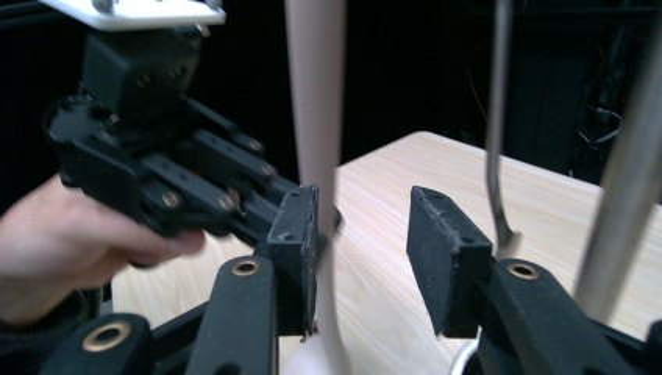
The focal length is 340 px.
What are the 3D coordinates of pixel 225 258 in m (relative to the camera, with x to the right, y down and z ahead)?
(-0.140, 0.095, 0.453)

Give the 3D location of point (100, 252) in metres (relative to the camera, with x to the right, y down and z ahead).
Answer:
(-0.124, 0.035, 0.181)

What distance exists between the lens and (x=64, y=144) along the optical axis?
0.15 m

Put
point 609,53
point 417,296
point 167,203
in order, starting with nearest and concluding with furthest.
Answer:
1. point 167,203
2. point 417,296
3. point 609,53

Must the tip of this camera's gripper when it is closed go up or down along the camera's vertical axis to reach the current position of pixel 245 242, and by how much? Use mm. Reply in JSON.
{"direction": "down", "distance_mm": 20}

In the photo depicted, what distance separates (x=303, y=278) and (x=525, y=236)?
0.40 m

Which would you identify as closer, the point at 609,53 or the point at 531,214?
the point at 531,214

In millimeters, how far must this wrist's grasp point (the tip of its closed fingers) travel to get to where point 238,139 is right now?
107

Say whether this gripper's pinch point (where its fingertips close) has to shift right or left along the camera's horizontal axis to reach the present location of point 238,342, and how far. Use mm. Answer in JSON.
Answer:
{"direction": "left", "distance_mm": 22}

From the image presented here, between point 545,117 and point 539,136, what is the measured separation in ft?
0.27

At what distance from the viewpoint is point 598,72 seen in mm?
1382

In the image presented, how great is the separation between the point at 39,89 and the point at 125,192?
91.7cm

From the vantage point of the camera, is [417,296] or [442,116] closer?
[417,296]

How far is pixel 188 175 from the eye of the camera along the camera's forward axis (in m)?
0.16

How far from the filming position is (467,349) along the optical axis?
291mm

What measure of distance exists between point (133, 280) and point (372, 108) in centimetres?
108.7

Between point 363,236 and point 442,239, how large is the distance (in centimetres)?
37.0

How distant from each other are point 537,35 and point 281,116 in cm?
93.4

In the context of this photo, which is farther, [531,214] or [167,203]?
[531,214]

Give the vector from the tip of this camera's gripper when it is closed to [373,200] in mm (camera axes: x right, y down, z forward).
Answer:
(56, 13, 396)

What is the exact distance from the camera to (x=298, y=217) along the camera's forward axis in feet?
0.26

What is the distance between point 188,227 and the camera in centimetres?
14.8

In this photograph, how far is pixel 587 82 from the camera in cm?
113.7

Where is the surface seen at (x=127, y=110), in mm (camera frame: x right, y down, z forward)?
(-100, -38, 166)

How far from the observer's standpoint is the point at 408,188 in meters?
0.52

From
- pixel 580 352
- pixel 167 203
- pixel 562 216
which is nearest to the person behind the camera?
pixel 580 352

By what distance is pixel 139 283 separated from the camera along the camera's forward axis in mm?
441
